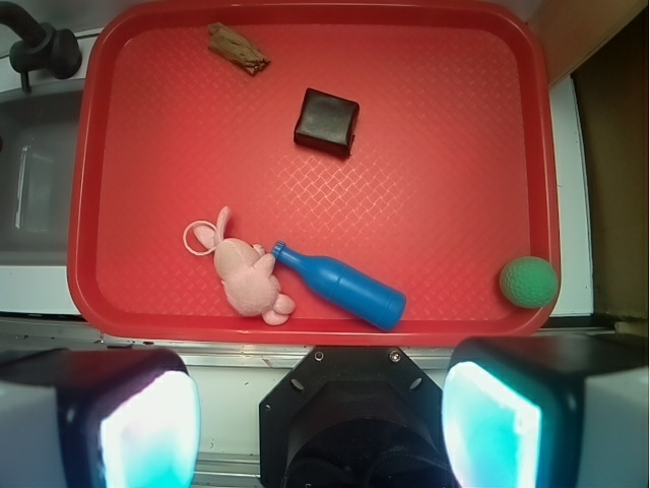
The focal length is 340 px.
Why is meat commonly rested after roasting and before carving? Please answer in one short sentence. Resting helps the meat retain more of its juices when it is carved.
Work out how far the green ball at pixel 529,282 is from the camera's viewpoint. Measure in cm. 25.5 cm.
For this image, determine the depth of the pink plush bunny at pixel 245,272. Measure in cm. 27.0 cm.
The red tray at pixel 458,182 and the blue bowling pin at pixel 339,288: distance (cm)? 14.2 cm.
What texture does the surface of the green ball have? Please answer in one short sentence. The surface of the green ball is covered in small dimples.
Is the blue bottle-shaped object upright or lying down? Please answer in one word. Lying
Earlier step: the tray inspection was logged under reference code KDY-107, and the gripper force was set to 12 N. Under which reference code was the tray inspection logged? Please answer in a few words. Reference code KDY-107
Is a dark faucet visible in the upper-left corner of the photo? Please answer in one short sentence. Yes, a dark faucet is visible in the upper-left corner.
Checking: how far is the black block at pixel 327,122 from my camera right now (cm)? 28.2 cm.
